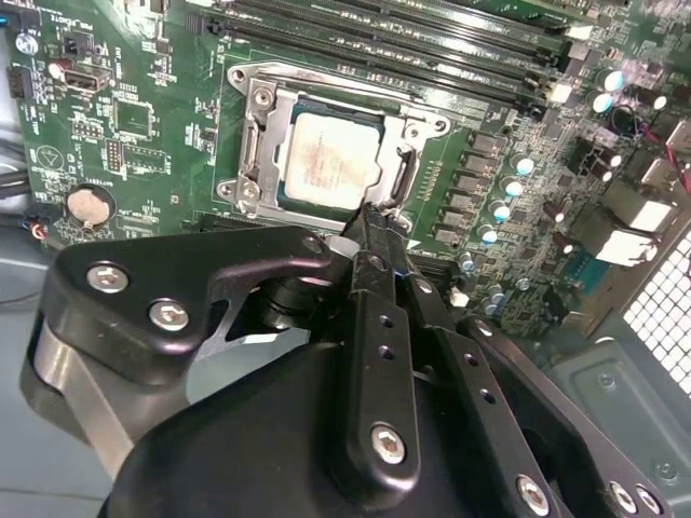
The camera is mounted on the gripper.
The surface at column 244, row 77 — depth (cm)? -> About 18.8 cm
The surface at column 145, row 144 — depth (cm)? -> About 20.3 cm
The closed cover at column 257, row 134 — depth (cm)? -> About 19.5 cm
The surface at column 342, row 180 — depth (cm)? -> About 20.7 cm
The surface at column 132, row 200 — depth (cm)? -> About 21.8 cm
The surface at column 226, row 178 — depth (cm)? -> About 21.3 cm
